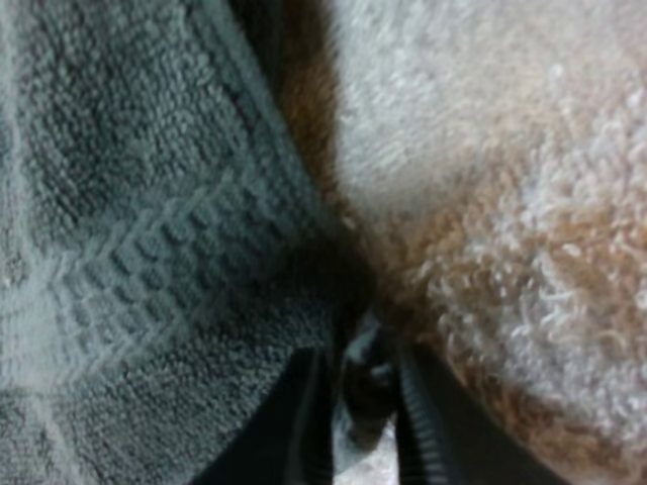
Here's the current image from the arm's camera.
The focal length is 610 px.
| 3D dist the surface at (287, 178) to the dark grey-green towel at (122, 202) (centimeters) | 3.2 |
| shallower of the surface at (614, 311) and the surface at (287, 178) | surface at (614, 311) |
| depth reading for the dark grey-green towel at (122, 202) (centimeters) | 12.0 |
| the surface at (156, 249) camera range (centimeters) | 12.0 |
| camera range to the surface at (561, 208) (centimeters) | 9.7 |
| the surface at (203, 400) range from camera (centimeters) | 13.3 |
